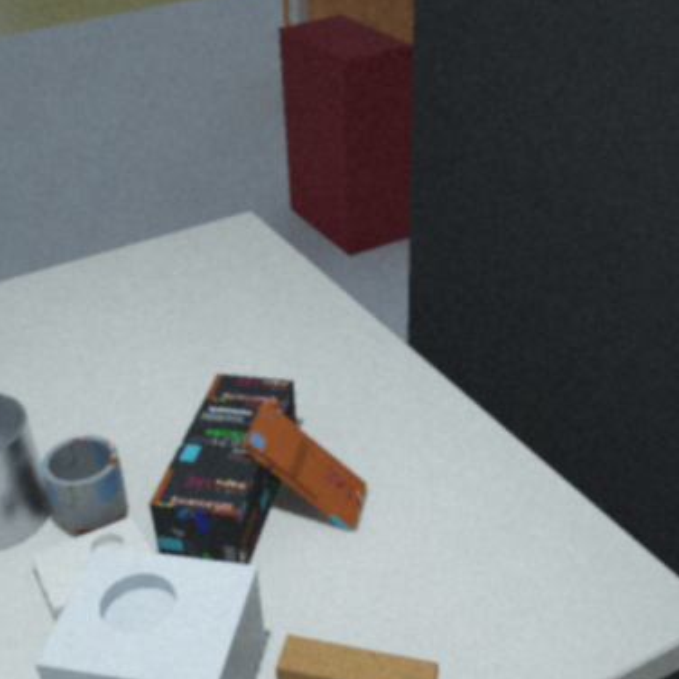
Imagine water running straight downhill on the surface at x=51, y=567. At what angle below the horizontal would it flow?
~0°
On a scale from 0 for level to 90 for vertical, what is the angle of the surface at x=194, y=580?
~0°
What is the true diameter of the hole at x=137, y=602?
~1.6 in
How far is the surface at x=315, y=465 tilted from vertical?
~47°
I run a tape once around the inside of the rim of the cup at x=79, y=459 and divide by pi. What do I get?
~1.6 in
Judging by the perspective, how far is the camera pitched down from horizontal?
~33°
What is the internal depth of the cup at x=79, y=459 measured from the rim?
~1.8 in
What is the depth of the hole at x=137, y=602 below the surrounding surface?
~0.5 in
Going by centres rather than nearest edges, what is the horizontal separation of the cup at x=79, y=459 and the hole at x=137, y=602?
~5.6 in
